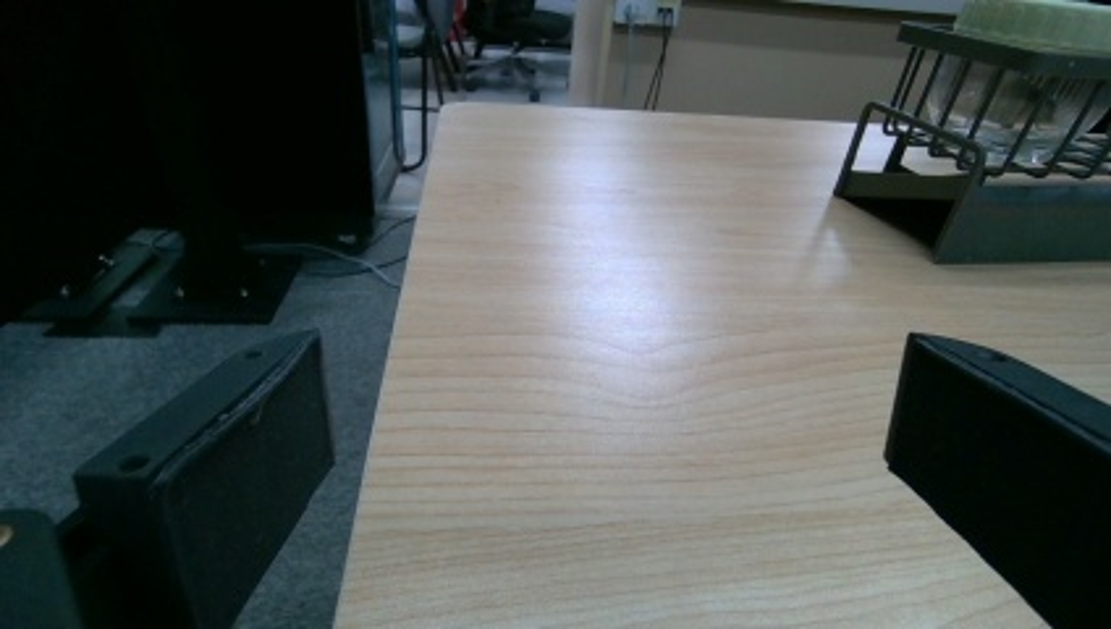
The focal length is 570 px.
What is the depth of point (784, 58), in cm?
159.4
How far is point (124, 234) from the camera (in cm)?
128.1
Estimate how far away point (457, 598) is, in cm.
13.4
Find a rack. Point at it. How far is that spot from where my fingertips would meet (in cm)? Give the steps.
Where the fingertips would meet: at (604, 352), depth ≈ 11.4 cm
Rack: at (1004, 210), depth ≈ 28.5 cm
Forward = object depth - fingertip depth = 28.5 - 11.4 = 17.1 cm
Right of the fingertips ≈ 21.7 cm
Down from the fingertips ≈ -6.0 cm
Total distance = √(forward² + right² + down²) = √(17.1² + 21.7² + (-6.0)²) = 28.3 cm
